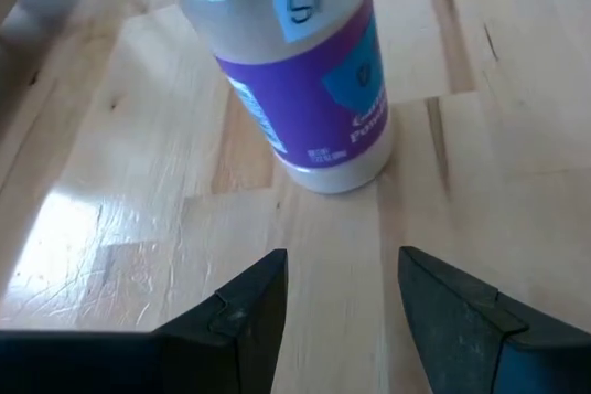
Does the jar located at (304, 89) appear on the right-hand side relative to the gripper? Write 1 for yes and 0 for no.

0

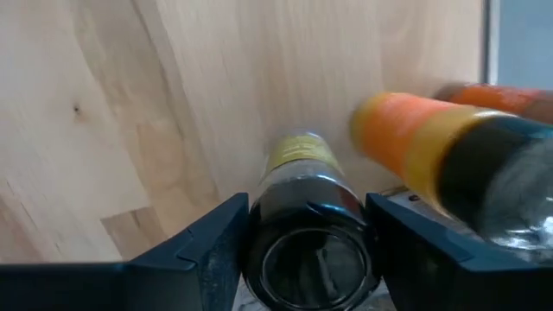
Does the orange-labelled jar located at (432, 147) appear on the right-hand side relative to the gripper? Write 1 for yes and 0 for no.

1

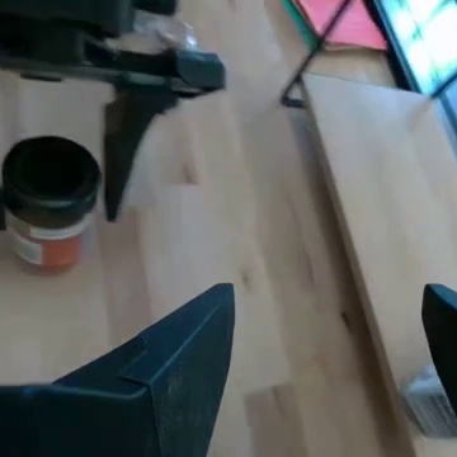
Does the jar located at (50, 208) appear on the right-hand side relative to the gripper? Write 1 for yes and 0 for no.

0

